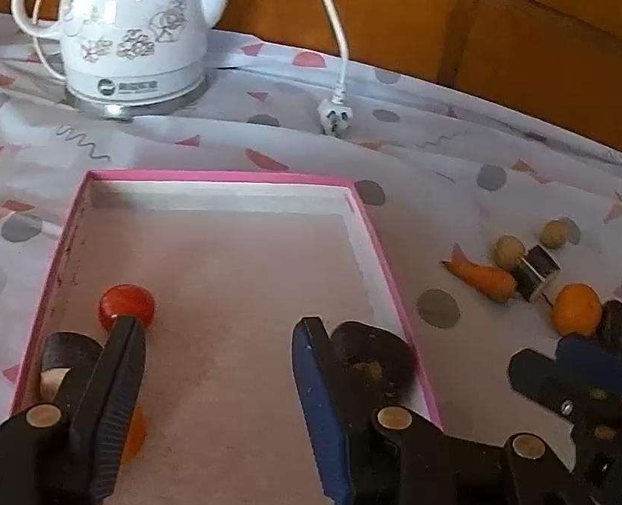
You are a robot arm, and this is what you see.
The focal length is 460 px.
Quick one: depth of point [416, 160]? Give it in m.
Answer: 0.397 metres
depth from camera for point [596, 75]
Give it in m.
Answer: 0.475 metres
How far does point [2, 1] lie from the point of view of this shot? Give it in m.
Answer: 0.484 metres
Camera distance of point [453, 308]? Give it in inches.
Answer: 11.5 inches
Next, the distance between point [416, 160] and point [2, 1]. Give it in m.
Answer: 0.604 metres
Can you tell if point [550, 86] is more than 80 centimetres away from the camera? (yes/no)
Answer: no
